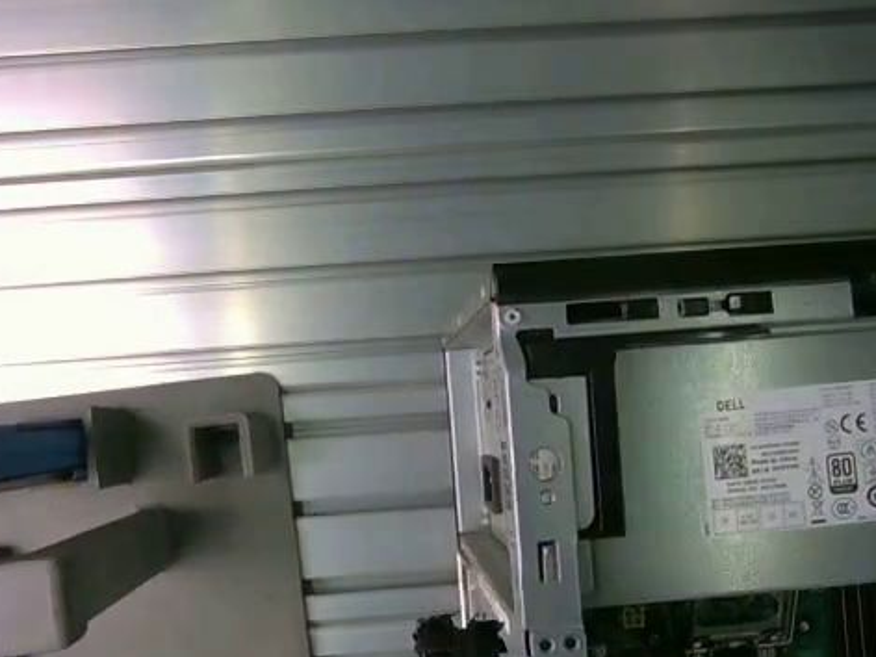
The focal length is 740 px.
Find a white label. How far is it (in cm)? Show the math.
Location: (841, 451)
Edges: (822, 386), (834, 524)
Size in pixels = sqrt((834 - 822)**2 + (524 - 386)**2) = 139 px
Physical size ~ 4.2 cm
Depth = focal length * physical size / size in pixels = 740 * 4.2 / 139 = 22.4 cm
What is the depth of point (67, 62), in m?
0.373
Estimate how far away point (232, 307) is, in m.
0.372
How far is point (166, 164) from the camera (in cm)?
37.3
